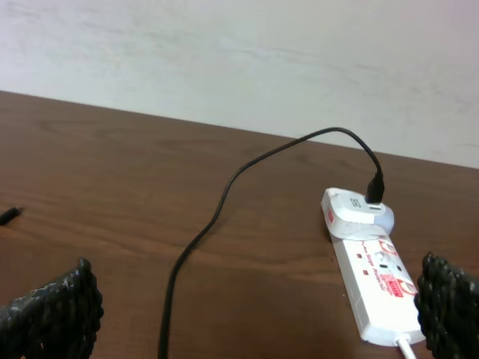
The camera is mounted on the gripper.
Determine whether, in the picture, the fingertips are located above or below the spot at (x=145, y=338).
Above

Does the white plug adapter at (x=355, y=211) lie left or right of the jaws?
Right

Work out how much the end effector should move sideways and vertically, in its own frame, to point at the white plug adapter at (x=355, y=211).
4.2 in to the right, 4.0 in down

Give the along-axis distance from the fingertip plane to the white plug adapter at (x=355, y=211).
8.8 in

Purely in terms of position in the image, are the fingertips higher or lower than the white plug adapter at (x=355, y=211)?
Lower

